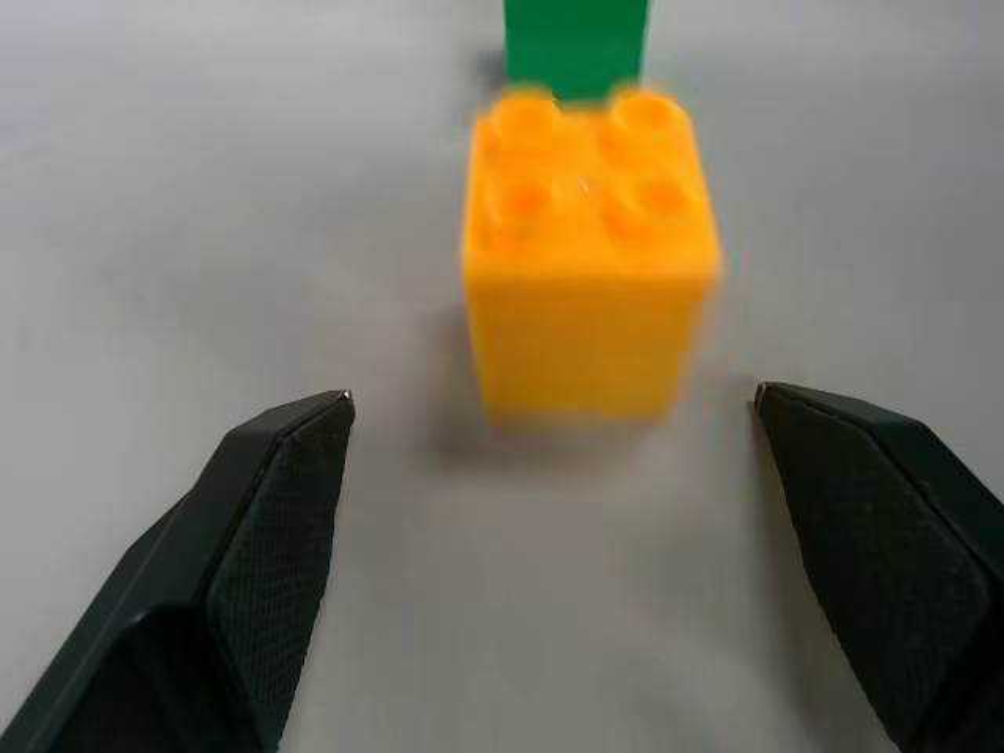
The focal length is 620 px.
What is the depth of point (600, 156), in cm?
8.3
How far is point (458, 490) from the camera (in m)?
0.094
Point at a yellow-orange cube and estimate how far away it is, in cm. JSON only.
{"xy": [590, 259], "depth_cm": 7.5}
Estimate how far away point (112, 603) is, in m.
0.056
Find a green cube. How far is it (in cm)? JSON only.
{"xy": [573, 38], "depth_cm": 12.9}
